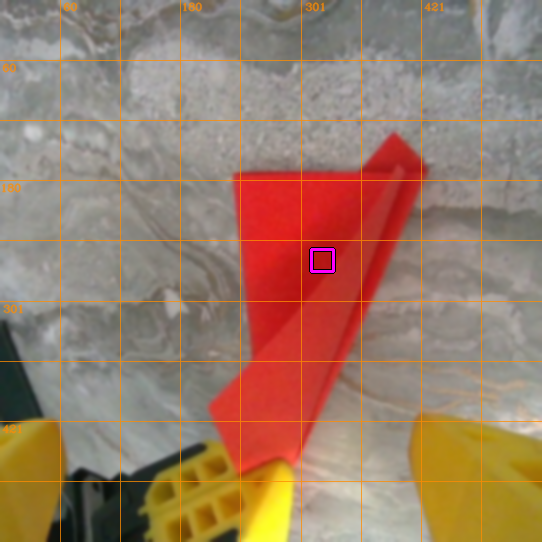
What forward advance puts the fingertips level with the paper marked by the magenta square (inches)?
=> about 3.3 inches
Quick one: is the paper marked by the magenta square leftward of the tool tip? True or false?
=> false
